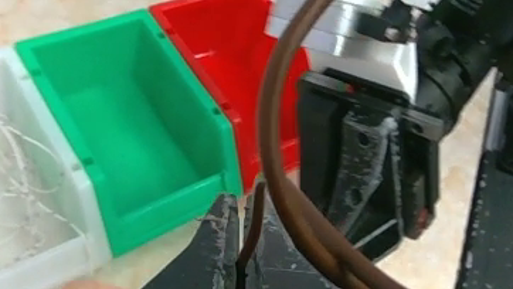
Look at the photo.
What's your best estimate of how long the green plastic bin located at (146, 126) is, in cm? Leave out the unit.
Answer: 18.1
